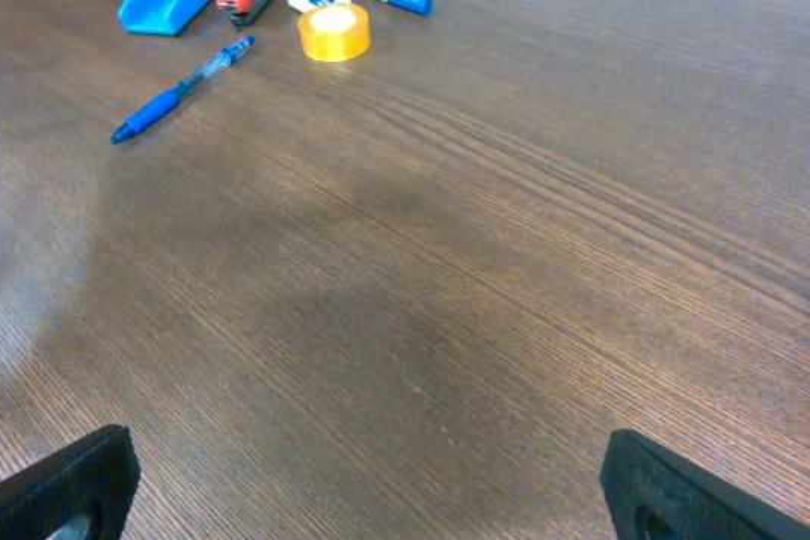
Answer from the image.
jaw alignment to the blue pen (cm) ... left by 14.7, then up by 3.8
offset to the yellow tape roll, gripper frame (cm) ... left by 3.1, then up by 8.7, then forward by 34.5
the blue pen distance from viewpoint (cm) ... 35.0
